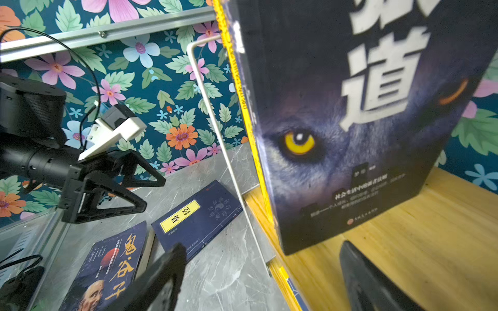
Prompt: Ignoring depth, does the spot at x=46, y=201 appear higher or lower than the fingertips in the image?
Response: The spot at x=46, y=201 is higher in the image.

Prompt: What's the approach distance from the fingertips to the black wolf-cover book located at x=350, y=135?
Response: Still 3.6 cm.

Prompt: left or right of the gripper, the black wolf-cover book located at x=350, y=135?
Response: Going by the photo, right.

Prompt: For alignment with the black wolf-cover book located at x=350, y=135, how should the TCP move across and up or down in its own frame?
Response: The gripper should go 5.6 cm right and 4.7 cm up.

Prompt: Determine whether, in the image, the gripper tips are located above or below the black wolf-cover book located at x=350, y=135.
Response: The gripper tips appear below the black wolf-cover book located at x=350, y=135 in the image.

